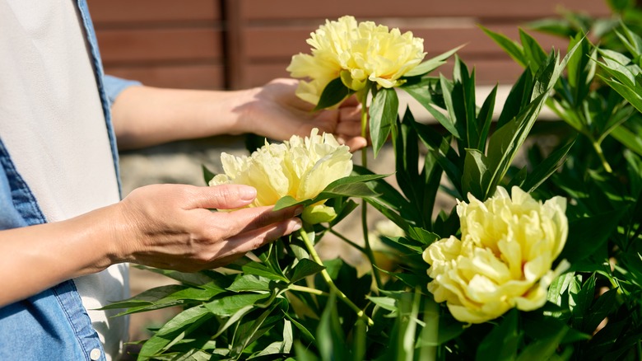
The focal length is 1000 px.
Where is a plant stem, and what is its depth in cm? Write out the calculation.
Position in the image: (364, 204)
Opposite edges: (367, 87), (377, 287)
Span in pixels = sqrt((377 - 367)**2 + (287 - 87)**2) = 200 px
True span ~ 22.0 cm
Distance = focal length * true span / span in pixels = 1000 * 22.0 / 200 = 110.0 cm
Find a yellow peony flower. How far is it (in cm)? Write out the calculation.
Position in the image: (499, 256)
Opposite edges: (436, 301), (565, 202)
Span in pixels = sqrt((565 - 436)**2 + (301 - 202)**2) = 163 px
True span ~ 14.2 cm
Distance = focal length * true span / span in pixels = 1000 * 14.2 / 163 = 87.1 cm
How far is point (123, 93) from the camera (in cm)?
139.1
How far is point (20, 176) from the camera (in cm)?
103.9
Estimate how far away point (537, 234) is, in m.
0.864
